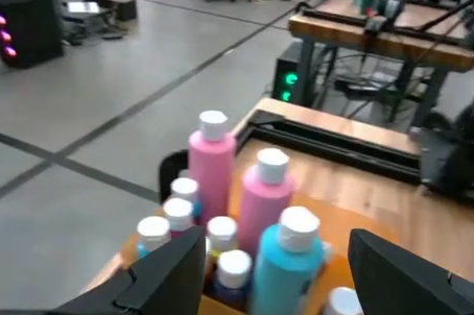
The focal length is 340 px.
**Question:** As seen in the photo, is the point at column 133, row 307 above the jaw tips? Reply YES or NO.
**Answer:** NO

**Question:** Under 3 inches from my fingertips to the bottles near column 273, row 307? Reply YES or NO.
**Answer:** NO

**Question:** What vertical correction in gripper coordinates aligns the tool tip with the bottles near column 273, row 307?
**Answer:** down 5.0 inches

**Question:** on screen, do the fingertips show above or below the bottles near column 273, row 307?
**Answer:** above

